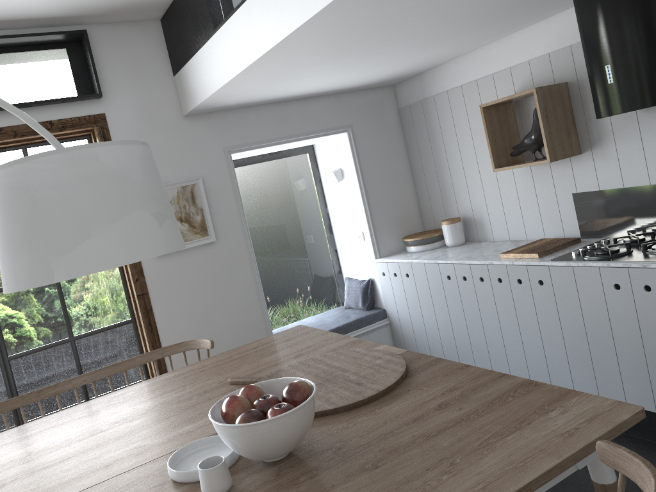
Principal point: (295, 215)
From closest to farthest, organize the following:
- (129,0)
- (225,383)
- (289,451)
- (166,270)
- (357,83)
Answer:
(289,451) < (225,383) < (129,0) < (166,270) < (357,83)

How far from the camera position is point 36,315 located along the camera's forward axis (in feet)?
12.0

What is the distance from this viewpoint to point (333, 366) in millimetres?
2213

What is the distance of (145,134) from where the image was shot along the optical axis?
3.89 meters

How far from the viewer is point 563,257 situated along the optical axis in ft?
10.5

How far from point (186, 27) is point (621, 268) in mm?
2844

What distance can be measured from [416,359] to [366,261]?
2.71m

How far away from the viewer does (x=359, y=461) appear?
148 cm

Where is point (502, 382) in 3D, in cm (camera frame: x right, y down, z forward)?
(64, 52, 175)

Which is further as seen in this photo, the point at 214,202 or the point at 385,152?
the point at 385,152

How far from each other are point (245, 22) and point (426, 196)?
2.54 meters

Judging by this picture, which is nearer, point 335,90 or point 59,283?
point 59,283

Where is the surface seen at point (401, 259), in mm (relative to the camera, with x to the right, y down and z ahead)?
(830, 340, 4426)

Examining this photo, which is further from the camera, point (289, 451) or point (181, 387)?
point (181, 387)

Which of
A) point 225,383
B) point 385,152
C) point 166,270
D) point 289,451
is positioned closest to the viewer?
point 289,451

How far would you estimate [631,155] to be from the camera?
10.6ft

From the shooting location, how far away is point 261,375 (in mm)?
2362

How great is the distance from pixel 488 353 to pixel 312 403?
2.57 metres

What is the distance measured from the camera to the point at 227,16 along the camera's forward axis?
119 inches

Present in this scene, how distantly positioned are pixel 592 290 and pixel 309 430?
1.99 meters

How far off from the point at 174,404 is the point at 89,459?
413mm

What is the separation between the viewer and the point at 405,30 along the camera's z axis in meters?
2.95

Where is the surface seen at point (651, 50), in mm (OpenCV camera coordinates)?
(1696, -786, 2701)
